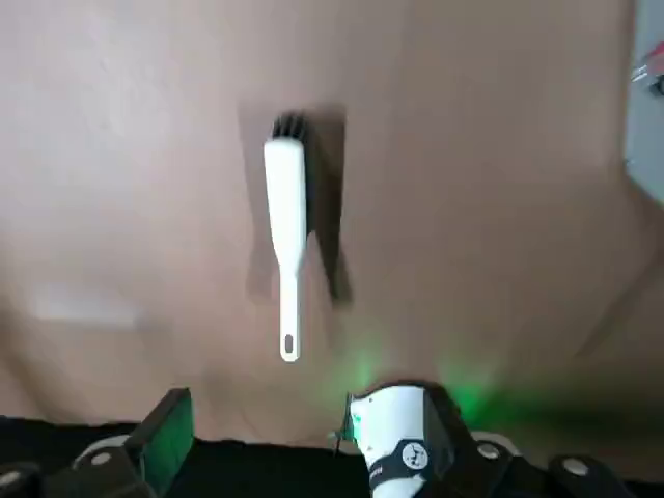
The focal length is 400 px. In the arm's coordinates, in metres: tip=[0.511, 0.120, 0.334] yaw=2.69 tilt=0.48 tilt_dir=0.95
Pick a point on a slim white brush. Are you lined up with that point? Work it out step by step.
Slim white brush: at (284, 149)
Going straight down, the gripper lands at: (351, 130)
Error right in the picture: about -0.062 m
Error up in the picture: about -0.005 m
Picture right, in the arm's axes = (cos(yaw), sin(yaw)) = (cos(2.69), sin(2.69)) = (-0.900, 0.436)
Picture up, in the arm's axes = (-sin(yaw), cos(yaw)) = (-0.436, -0.900)
Move = error right * picture right + error up * picture up = -0.062 * (-0.900, 0.436) + (-0.005) * (-0.436, -0.900) = (0.058, -0.023) m
Target = tip + move = (0.511, 0.120) + (0.058, -0.023) = (0.569, 0.097) m
Length of the move = sqrt(0.058^2 + (-0.023)^2) = 0.062 m
Lined up (within 0.02 m)? 0.062 >= 0.02, so no
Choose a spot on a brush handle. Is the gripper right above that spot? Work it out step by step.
Brush handle: at (288, 313)
Going straight down, the gripper lands at: (351, 130)
Error right in the picture: about -0.071 m
Error up in the picture: about -0.207 m
Picture right, in the arm's axes = (cos(yaw), sin(yaw)) = (cos(2.69), sin(2.69)) = (-0.900, 0.436)
Picture up, in the arm's axes = (-sin(yaw), cos(yaw)) = (-0.436, -0.900)
Move = error right * picture right + error up * picture up = -0.071 * (-0.900, 0.436) + (-0.207) * (-0.436, -0.900) = (0.154, 0.155) m
Target = tip + move = (0.511, 0.120) + (0.154, 0.155) = (0.665, 0.275) m
Length of the move = sqrt(0.154^2 + 0.155^2) = 0.218 m
Lined up (within 0.02 m)? 0.218 >= 0.02, so no
